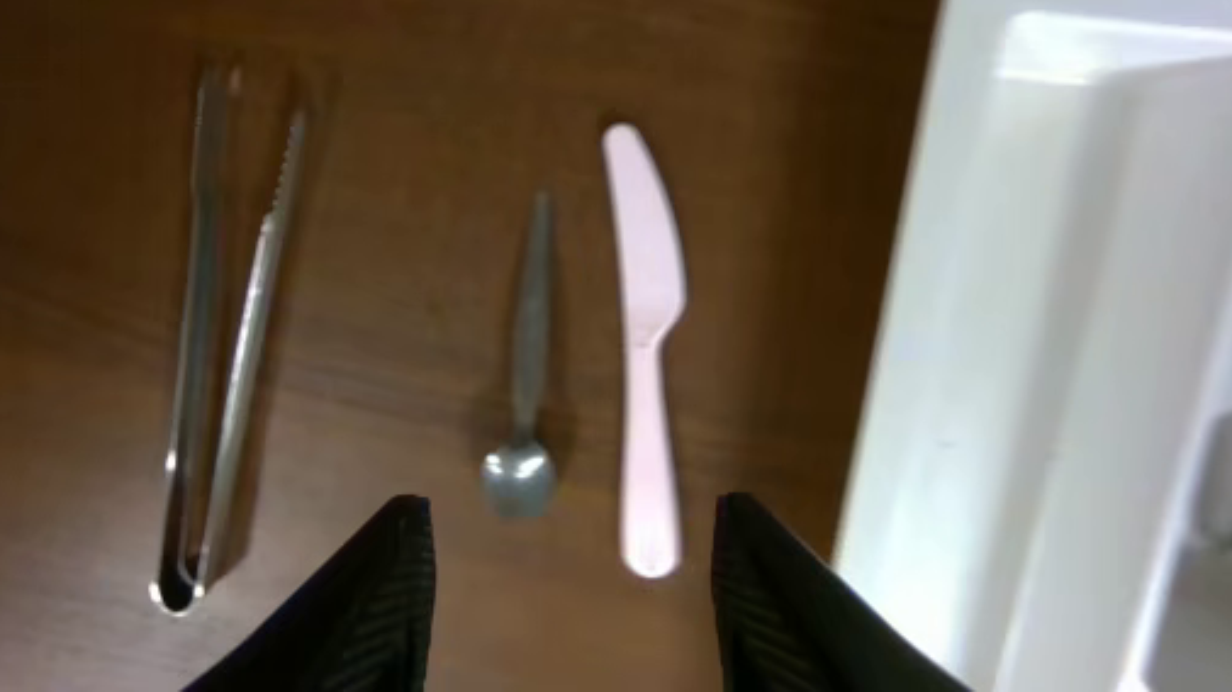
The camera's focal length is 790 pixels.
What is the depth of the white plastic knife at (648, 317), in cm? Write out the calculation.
Actual size ≈ 17.3 cm
Opposite edges: (640, 134), (661, 576)
Size in the image = √((661 − 640)² + (576 − 134)²) = 442 px
Distance = focal length × actual size ÷ size in the image = 790 × 17.3 ÷ 442 = 30.9 cm
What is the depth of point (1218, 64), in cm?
22.7
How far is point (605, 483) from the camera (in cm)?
31.1
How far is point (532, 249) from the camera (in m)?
0.299
